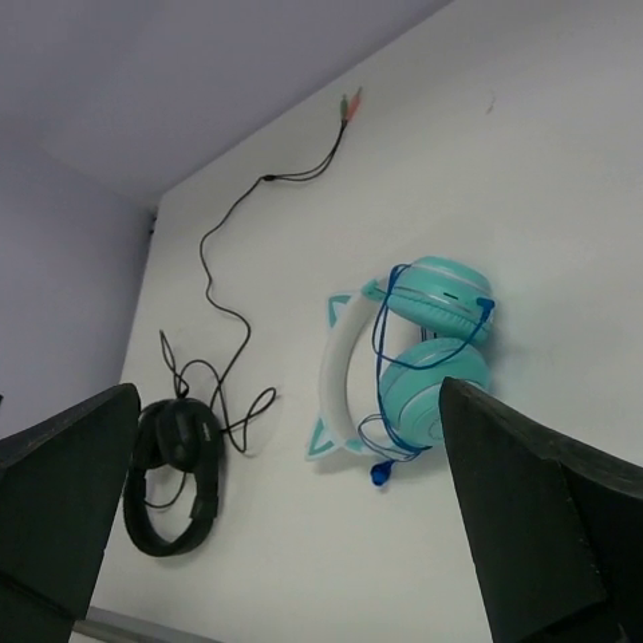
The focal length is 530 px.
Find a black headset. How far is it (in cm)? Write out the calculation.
Pixel: (180, 429)
Endpoints: (165, 556), (180, 398)
Span in pixels = √((180 − 165)² + (556 − 398)²) = 159 px
True span ≈ 17.3 cm
Distance = focal length × true span / span in pixels = 530 × 17.3 / 159 = 57.7 cm
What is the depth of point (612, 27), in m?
0.452
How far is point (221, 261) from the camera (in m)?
0.767
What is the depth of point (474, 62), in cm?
55.3
